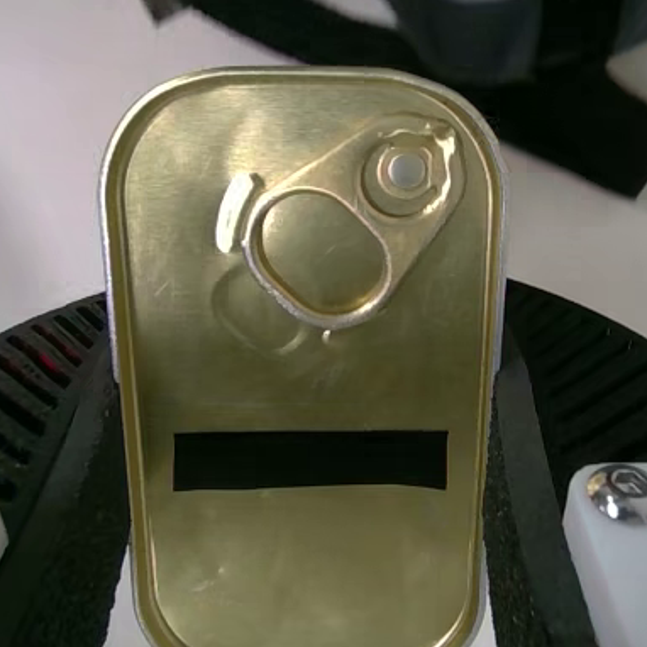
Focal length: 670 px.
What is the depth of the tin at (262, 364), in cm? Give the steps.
Physical span: about 5.1 cm
Opposite edges: (117, 364), (492, 364)
Span in pixels = 492 - 117 = 375 px
Depth = focal length * physical span / span in pixels = 670 * 5.1 / 375 = 9.1 cm
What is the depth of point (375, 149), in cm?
8.7
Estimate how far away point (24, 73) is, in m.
0.241
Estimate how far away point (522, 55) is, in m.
0.221
